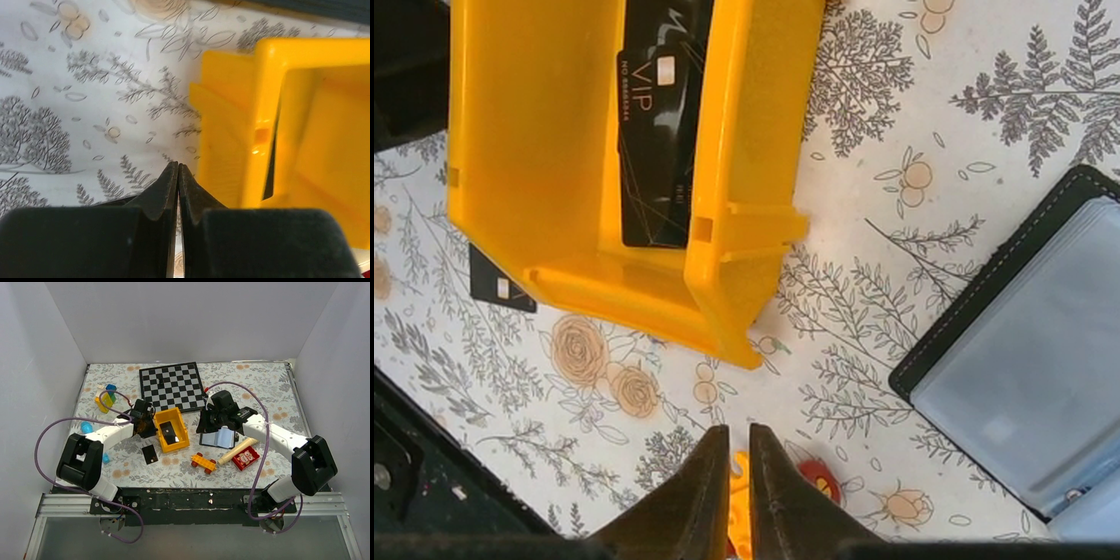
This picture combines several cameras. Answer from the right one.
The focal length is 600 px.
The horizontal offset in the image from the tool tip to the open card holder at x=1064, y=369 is 11.1 centimetres to the right.
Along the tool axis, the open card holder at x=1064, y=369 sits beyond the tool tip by 4.8 centimetres.
